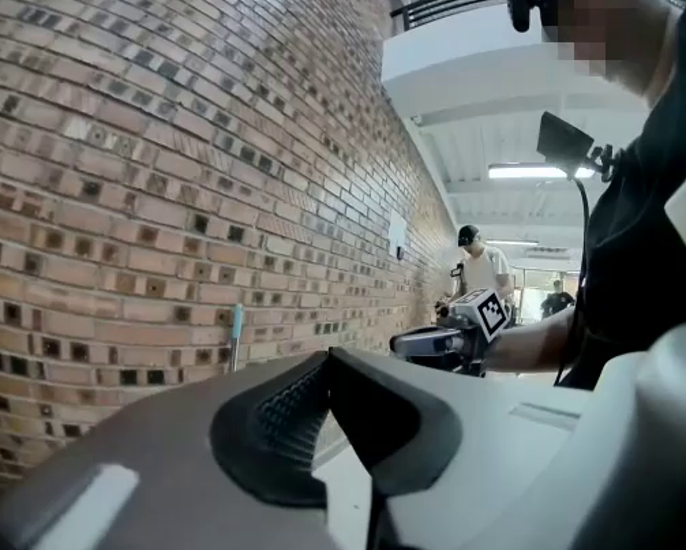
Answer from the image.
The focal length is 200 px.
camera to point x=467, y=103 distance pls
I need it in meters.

1.092 meters

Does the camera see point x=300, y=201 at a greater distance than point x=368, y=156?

no

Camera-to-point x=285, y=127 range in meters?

0.590 meters

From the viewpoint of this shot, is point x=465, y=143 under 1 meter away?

no

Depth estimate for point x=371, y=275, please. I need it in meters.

1.192 meters

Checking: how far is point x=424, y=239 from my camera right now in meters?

2.022 meters

